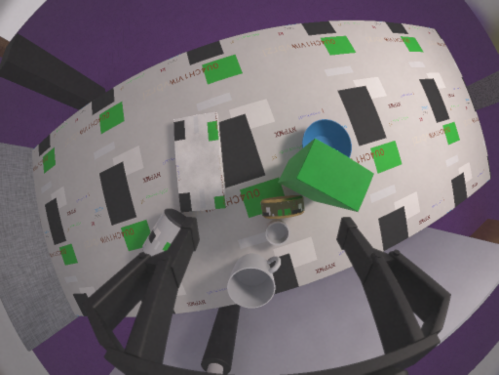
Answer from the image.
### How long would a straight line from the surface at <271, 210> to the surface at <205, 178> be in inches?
6

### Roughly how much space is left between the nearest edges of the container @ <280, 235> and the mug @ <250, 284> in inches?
1

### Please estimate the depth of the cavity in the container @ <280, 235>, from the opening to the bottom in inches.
1

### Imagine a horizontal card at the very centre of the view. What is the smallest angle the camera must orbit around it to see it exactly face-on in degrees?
2

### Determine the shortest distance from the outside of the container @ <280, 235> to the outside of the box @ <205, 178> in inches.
4

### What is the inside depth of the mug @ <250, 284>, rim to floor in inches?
3

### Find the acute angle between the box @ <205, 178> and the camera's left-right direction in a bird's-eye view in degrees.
84

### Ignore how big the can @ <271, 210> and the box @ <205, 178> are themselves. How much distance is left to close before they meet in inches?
3

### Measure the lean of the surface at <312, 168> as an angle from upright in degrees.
90

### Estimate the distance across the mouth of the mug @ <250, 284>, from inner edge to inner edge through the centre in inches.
3

